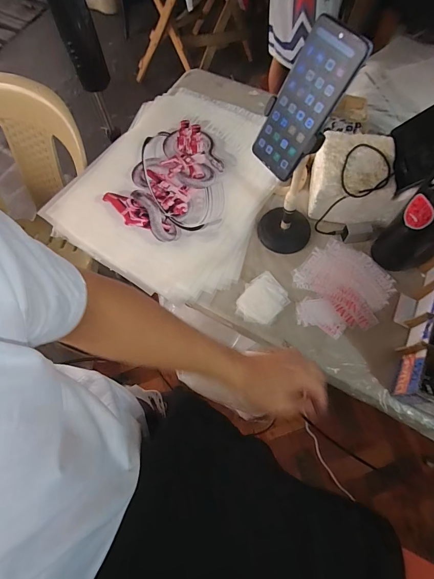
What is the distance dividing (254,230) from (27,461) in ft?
1.898

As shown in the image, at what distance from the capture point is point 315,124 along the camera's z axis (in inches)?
15.10

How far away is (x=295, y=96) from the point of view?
0.392m

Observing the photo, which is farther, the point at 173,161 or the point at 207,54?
the point at 207,54

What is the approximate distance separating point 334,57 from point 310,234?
1.166 feet

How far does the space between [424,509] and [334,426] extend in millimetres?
361

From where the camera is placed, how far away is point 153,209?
27.31 inches

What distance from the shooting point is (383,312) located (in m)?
0.610

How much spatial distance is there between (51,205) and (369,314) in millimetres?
704

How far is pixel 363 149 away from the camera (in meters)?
0.623

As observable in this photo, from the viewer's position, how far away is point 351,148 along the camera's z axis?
24.39 inches

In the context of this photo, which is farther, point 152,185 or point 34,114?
point 34,114

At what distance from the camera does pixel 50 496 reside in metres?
0.199

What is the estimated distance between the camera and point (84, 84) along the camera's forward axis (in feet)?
2.926

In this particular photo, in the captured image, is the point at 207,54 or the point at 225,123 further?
the point at 207,54

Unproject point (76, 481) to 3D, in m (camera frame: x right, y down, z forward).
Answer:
(-0.103, 0.141, 0.237)

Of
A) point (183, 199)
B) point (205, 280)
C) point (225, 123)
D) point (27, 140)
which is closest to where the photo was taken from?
point (205, 280)

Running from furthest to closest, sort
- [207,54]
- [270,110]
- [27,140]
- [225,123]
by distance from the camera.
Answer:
[207,54], [27,140], [225,123], [270,110]

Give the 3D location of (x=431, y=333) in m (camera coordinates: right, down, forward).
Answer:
(0.346, 0.071, 0.519)

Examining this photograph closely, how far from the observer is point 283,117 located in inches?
16.12

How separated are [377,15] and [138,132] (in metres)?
0.882

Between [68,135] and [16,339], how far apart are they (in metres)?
0.819

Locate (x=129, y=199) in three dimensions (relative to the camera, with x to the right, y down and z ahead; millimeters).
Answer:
(-194, -198, 710)
